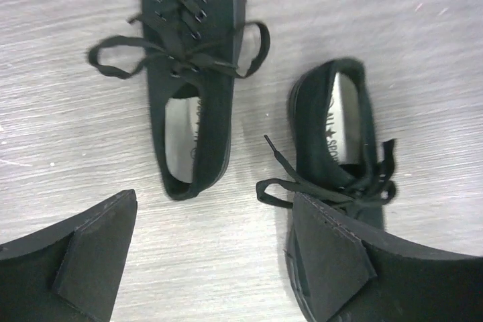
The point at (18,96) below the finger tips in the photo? No.
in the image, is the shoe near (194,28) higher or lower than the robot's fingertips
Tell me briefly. The shoe near (194,28) is higher in the image.
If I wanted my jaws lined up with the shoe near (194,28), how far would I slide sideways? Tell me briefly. Measured left/right from the fingertips, the shoe near (194,28) sits 1.6 centimetres to the left.
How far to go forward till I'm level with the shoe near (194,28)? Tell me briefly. To be level with the shoe near (194,28), the gripper must still advance 15.0 centimetres.
